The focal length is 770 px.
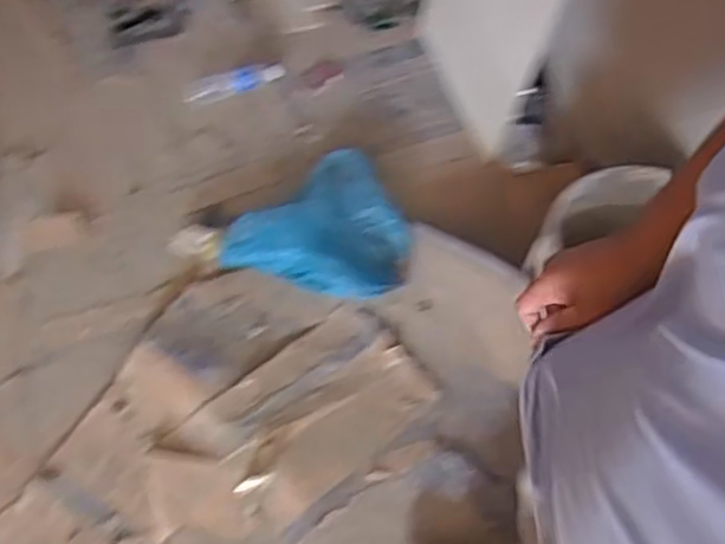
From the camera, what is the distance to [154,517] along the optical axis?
1387mm

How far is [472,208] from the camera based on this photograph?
5.614 feet

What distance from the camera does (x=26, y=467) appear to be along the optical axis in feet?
4.682

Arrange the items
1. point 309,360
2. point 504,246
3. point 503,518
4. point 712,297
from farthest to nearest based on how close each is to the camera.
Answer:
point 504,246
point 309,360
point 503,518
point 712,297

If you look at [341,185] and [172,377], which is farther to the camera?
[341,185]

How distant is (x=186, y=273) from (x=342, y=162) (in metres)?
0.407

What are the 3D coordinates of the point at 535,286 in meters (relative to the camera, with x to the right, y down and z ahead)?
(0.152, 0.013, 0.679)

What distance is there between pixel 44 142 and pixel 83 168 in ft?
0.374

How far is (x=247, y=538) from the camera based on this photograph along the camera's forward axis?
4.457 ft

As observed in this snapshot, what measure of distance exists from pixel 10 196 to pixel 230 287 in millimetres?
584

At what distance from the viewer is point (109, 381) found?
5.052 ft

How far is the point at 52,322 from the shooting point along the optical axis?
5.228 feet

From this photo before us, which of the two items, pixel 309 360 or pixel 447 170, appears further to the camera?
pixel 447 170

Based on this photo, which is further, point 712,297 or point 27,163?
point 27,163

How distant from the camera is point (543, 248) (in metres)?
1.392

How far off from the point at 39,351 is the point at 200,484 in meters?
0.462

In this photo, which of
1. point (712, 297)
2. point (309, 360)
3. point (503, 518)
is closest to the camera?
point (712, 297)

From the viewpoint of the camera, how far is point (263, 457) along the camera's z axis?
142.1 cm

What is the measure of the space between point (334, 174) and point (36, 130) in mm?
715

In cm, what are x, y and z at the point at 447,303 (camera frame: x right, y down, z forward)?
(17.0, 6.3, 154.4)

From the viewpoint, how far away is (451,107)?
73.75 inches

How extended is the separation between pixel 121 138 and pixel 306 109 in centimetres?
43.4

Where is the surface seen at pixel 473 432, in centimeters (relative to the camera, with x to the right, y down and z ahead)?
(21.2, 30.5, 146.9)
